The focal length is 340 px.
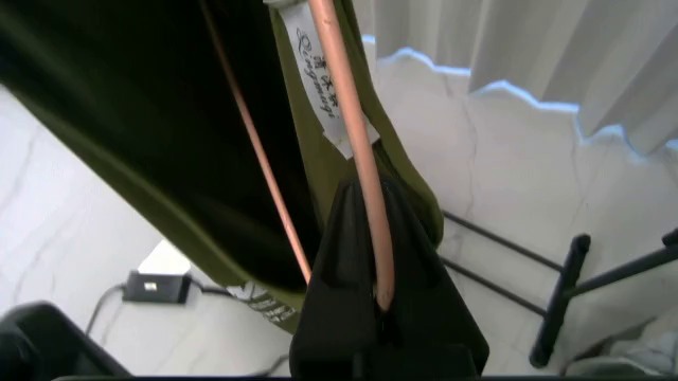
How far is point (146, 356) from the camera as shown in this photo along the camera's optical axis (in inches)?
40.76

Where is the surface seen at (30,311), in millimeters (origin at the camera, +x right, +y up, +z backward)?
(-357, -143, -396)

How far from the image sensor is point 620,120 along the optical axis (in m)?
1.064

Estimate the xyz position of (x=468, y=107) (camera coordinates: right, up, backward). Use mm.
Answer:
(498, 310, -1285)

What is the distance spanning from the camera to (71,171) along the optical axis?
141.9cm

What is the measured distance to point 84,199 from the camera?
134.2cm

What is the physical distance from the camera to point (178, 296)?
3.548ft

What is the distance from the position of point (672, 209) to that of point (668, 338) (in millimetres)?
749

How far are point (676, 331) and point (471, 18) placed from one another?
3.322 ft

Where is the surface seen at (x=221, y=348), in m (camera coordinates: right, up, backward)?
(-0.341, -0.476, -1.020)

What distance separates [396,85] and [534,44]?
1.619 ft

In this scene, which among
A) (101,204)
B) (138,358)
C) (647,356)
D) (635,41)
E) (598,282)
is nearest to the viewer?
(647,356)

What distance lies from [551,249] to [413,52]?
0.919 meters

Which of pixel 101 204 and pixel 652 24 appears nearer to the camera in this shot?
pixel 652 24

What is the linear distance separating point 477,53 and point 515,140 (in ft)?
1.076

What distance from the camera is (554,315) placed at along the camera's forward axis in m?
0.905

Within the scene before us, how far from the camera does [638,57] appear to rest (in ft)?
2.946

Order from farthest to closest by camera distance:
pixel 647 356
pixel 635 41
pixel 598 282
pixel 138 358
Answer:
1. pixel 138 358
2. pixel 635 41
3. pixel 598 282
4. pixel 647 356

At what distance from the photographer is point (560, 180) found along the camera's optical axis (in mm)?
1104

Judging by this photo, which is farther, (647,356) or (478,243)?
(478,243)

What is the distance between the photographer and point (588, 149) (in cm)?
113.8

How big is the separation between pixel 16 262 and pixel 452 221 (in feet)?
5.127

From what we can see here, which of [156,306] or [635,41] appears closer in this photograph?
[635,41]
